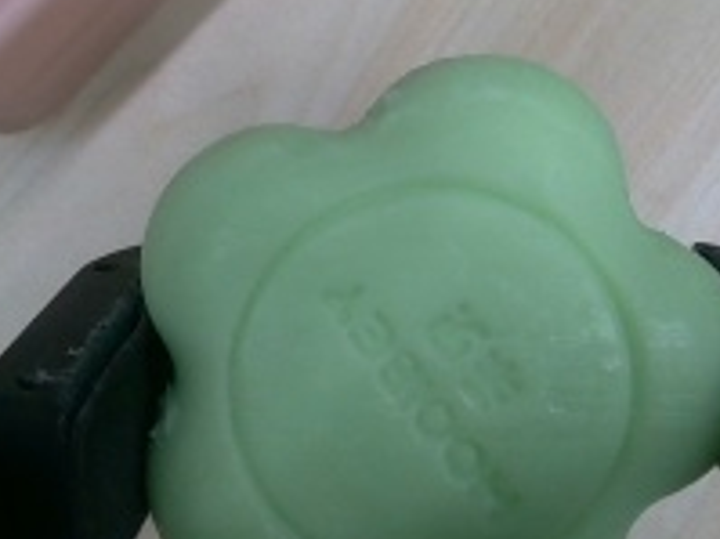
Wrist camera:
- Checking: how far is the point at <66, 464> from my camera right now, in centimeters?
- 6.7 centimeters
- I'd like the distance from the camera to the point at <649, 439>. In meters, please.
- 0.076 meters
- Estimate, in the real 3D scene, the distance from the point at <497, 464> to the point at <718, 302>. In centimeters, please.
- 2.9 centimeters
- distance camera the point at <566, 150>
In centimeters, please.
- 7.5 centimeters
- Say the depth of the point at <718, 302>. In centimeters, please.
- 8.0 centimeters
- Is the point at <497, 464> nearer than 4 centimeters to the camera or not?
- no
